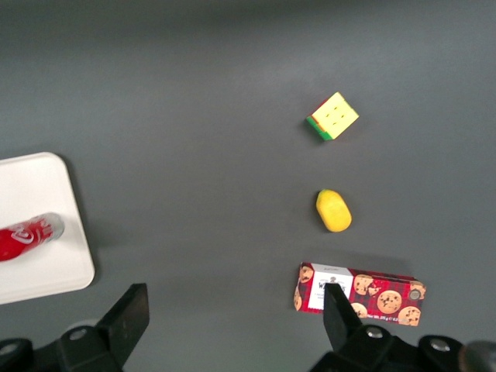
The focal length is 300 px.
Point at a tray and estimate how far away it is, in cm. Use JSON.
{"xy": [35, 182], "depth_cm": 55.2}
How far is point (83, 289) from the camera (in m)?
0.585
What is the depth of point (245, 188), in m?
0.565
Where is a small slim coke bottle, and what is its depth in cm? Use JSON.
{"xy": [21, 236], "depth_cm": 46.3}
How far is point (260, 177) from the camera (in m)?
0.562
